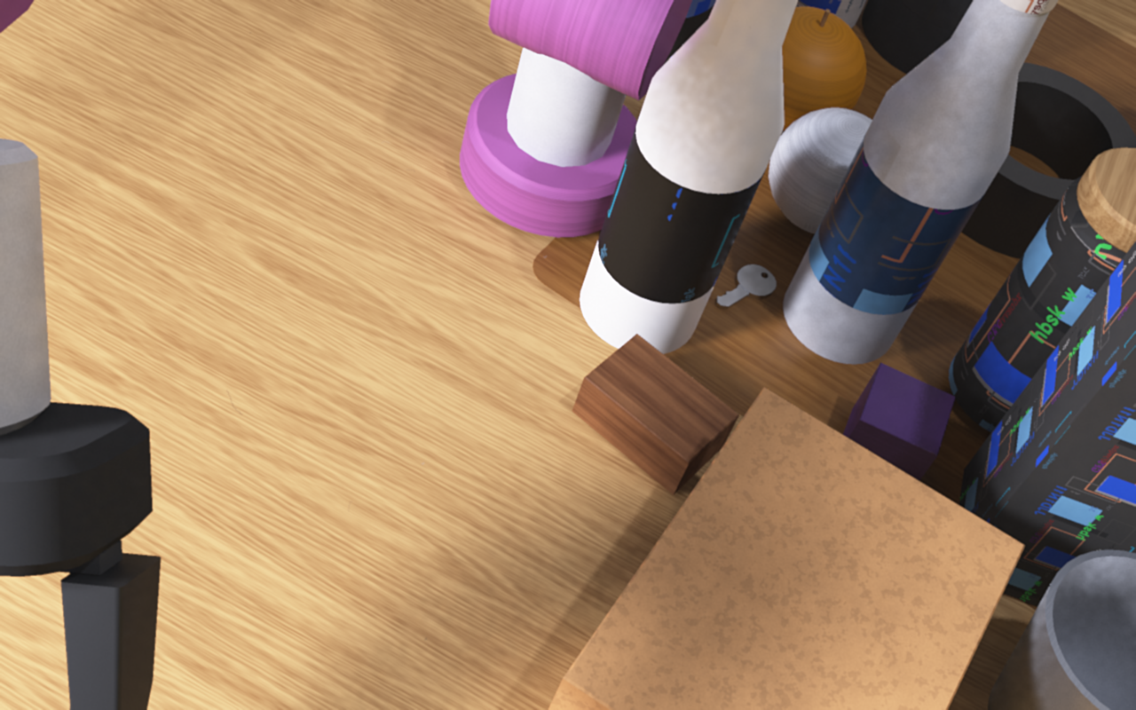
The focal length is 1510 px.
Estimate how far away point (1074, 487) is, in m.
0.624
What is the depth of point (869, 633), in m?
0.569
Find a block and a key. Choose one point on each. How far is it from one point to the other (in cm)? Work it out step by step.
Block: pixel (900, 420), depth ≈ 69.1 cm
Key: pixel (749, 286), depth ≈ 77.2 cm
Offset in the image plane ≈ 8.8 cm
Depth offset = 77.2 - 69.1 = 8.1 cm
Straight-line distance = sqrt(offset in the image plane^2 + depth offset^2) = sqrt(8.8^2 + 8.1^2) = 12.0 cm
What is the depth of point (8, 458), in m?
0.353
